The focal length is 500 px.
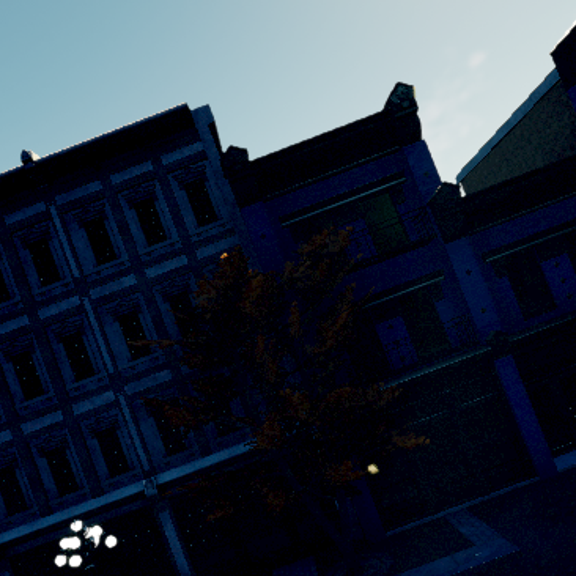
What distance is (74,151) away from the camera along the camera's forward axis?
14.8 metres

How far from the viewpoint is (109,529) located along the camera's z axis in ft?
44.5

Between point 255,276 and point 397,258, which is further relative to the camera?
point 397,258

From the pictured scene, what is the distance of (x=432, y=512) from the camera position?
13453mm

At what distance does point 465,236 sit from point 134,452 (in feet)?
37.1

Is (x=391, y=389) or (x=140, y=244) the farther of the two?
(x=140, y=244)

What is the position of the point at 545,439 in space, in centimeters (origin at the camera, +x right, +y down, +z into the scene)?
(703, 422, 1371)

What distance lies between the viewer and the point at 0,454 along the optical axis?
13943 mm

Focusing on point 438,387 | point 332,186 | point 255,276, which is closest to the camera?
point 255,276

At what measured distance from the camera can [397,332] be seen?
568 inches

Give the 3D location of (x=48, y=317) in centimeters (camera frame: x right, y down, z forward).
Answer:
(-708, 90, 1451)

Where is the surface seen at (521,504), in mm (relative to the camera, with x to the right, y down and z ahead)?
(6059, 5659, 12745)

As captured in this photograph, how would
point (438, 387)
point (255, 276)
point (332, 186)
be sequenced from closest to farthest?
point (255, 276), point (438, 387), point (332, 186)

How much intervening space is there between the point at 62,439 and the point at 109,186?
24.9 ft

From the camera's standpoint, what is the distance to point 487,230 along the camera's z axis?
15.0 m

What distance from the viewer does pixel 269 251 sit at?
14.5 meters

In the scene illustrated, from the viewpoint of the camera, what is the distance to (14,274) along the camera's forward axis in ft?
48.2

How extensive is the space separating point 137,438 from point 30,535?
4122mm

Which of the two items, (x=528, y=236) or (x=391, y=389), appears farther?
(x=528, y=236)

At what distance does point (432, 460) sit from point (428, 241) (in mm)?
6079

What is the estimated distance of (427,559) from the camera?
11190mm

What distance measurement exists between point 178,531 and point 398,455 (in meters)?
6.66

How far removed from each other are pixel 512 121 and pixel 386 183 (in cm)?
715
